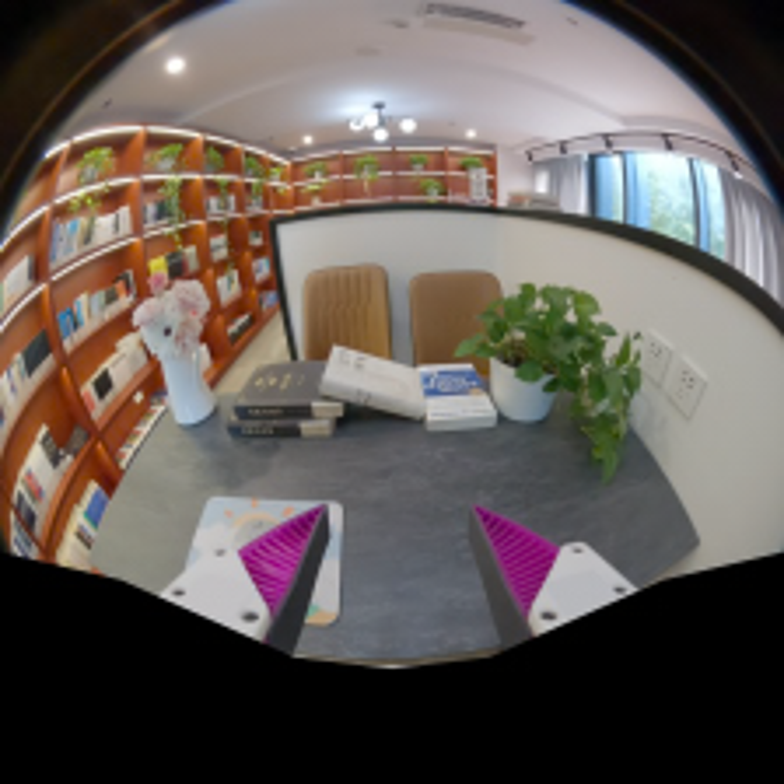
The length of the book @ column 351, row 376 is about 204 millimeters.
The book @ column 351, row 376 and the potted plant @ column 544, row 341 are 360 millimeters apart.
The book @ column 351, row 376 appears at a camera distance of 597 millimeters.
